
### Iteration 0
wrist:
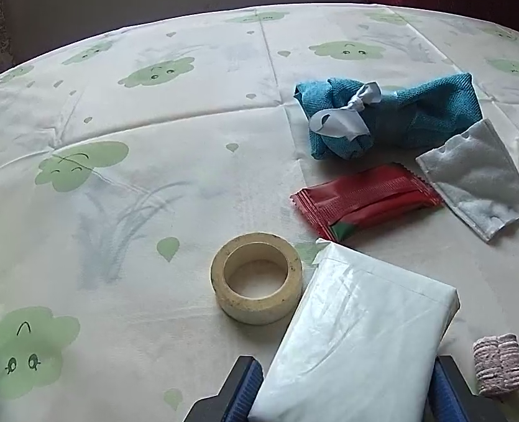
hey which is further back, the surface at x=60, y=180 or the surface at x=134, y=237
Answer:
The surface at x=60, y=180.
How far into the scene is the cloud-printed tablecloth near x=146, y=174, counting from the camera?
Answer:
About 21.4cm.
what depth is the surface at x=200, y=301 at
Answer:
About 15.5cm.

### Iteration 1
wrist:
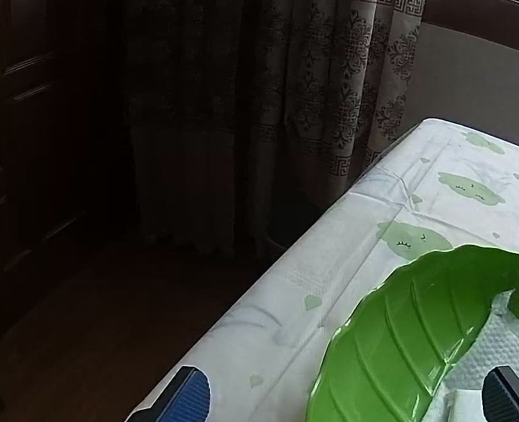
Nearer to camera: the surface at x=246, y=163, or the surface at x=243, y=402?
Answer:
The surface at x=243, y=402.
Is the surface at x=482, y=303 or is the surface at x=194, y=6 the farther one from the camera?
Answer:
The surface at x=194, y=6.
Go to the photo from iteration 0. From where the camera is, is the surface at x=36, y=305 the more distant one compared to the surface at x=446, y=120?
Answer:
No.

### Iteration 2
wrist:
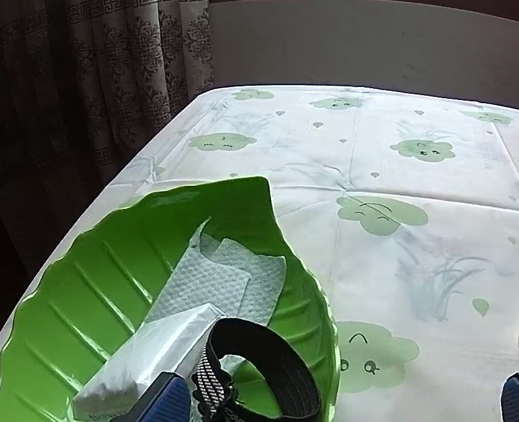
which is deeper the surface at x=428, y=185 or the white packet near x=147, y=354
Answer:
The surface at x=428, y=185.
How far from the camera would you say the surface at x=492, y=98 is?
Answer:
About 76.6cm.
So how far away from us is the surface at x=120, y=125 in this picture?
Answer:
About 89.4cm.
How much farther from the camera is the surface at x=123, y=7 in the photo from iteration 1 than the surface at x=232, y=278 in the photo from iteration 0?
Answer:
81.8cm.
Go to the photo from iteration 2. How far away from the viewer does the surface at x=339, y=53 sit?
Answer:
About 82.7cm.
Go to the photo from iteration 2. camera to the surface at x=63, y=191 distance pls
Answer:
About 100.6cm.
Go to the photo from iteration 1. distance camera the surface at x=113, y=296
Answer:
About 115.5cm.
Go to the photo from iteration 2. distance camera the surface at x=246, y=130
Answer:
About 42.0cm.
